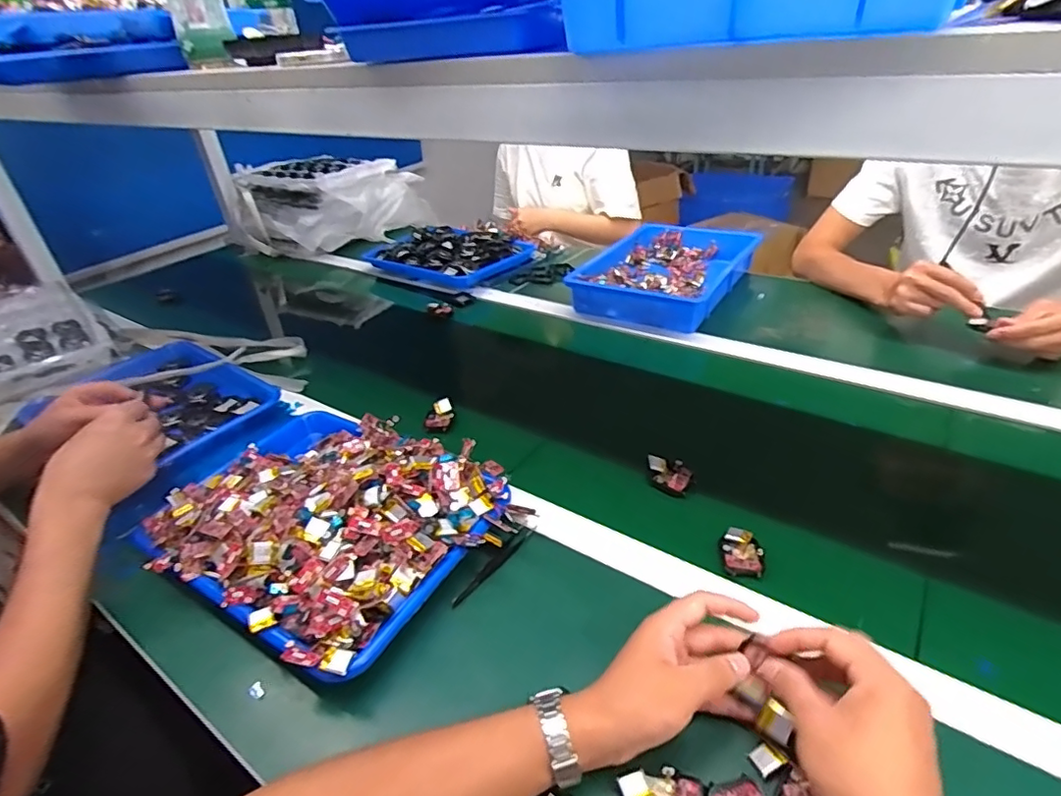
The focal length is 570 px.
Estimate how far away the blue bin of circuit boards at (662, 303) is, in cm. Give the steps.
Opposite edges: (564, 282), (761, 236)
Actual size across the view ≈ 38.0 cm
Size in pixels = √((761 - 564)² + (282 - 236)²) = 202 px
Depth = focal length × actual size / size in pixels = 570 × 38.0 / 202 = 107.2 cm
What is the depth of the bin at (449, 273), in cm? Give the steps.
Opposite edges: (375, 249), (524, 265)
Actual size across the view ≈ 31.5 cm
Size in pixels = √((524 - 375)² + (265 - 249)²) = 150 px
Depth = focal length × actual size / size in pixels = 570 × 31.5 / 150 = 119.7 cm
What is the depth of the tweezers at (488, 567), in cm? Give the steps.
Opposite edges: (529, 526), (451, 606)
Actual size across the view ≈ 10.9 cm
Size in pixels = √((529 - 451)² + (606 - 526)²) = 112 px
Depth = focal length × actual size / size in pixels = 570 × 10.9 / 112 = 55.5 cm
